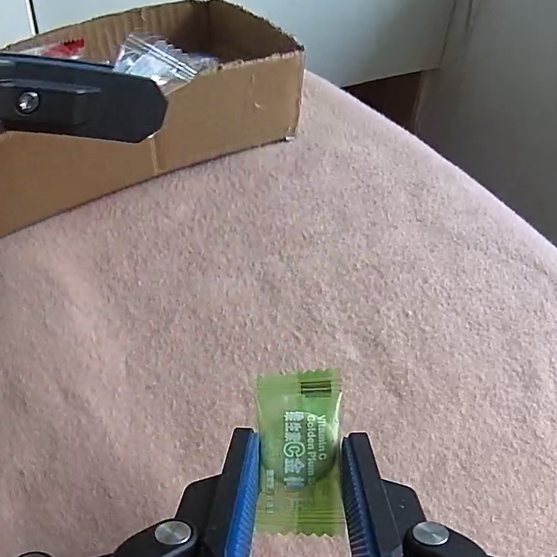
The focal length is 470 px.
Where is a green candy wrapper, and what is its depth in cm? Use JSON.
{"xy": [297, 407], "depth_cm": 12.6}
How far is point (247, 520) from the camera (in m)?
0.091
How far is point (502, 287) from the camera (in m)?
0.226
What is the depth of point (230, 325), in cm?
20.3
